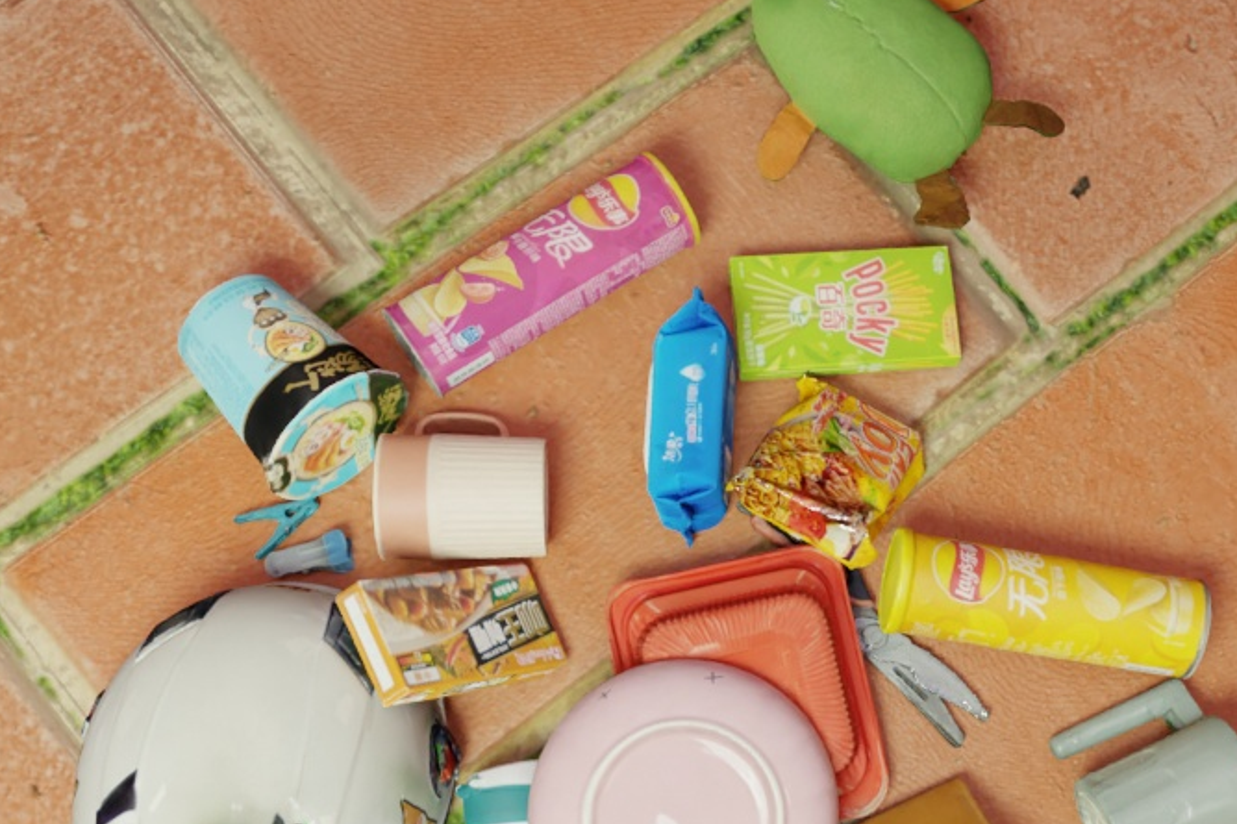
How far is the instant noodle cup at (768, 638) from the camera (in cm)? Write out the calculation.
Edge pixels: (612, 661), (867, 663)
Real size across the line of sight ≈ 16.5 cm
Apparent size = √((867 − 612)² + (663 − 661)²) = 255 px
Focal length ≈ 1700 px
Distance = focal length × real size / apparent size = 1700 × 16.5 / 255 = 110.0 cm
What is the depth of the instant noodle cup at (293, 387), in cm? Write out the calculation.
Edge pixels: (184, 320), (370, 461)
Real size across the line of sight ≈ 15.2 cm
Apparent size = √((370 − 184)² + (461 − 320)²) = 233 px
Distance = focal length × real size / apparent size = 1700 × 15.2 / 233 = 110.9 cm
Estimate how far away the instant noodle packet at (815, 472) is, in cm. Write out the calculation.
Edge pixels: (766, 434), (898, 509)
Real size across the line of sight ≈ 10.2 cm
Apparent size = √((898 − 766)² + (509 − 434)²) = 152 px
Distance = focal length × real size / apparent size = 1700 × 10.2 / 152 = 114.1 cm
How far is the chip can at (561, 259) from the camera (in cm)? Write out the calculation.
Edge pixels: (409, 352), (681, 187)
Real size across the line of sight ≈ 21.5 cm
Apparent size = √((681 − 409)² + (352 − 187)²) = 318 px
Distance = focal length × real size / apparent size = 1700 × 21.5 / 318 = 114.9 cm
